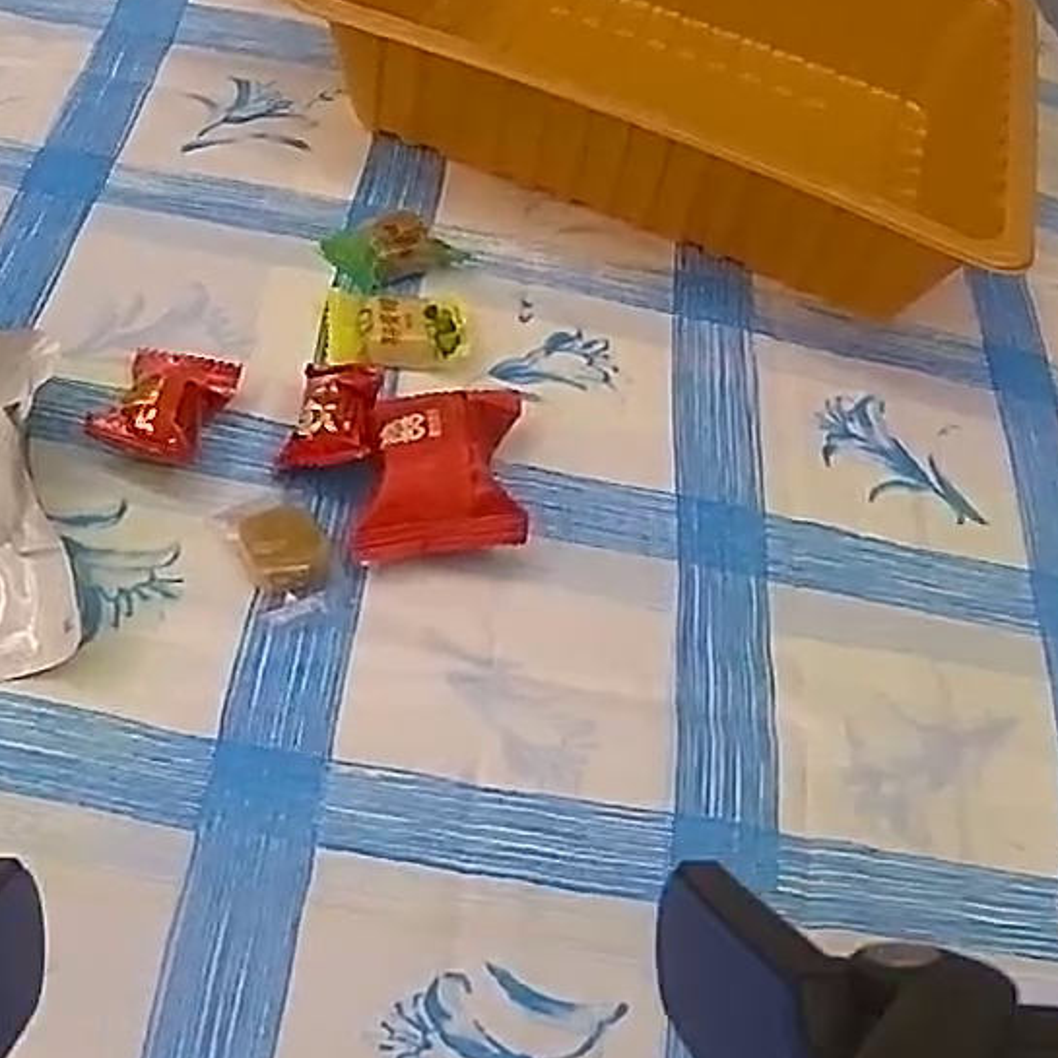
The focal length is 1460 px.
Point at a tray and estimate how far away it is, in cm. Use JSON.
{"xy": [682, 66], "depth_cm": 58.8}
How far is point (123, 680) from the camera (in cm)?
36.8
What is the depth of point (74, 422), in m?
0.422
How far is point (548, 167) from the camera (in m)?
0.506
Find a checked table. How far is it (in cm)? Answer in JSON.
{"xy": [876, 668], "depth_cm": 39.9}
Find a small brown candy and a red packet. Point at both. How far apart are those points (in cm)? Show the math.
Small brown candy: pixel (284, 546), depth ≈ 38.8 cm
Red packet: pixel (439, 497), depth ≈ 39.3 cm
Offset in the image plane ≈ 4.4 cm
Depth offset = 39.3 - 38.8 = 0.5 cm
Total distance = sqrt(offset in the image plane^2 + depth offset^2) = sqrt(4.4^2 + 0.5^2) = 4.4 cm
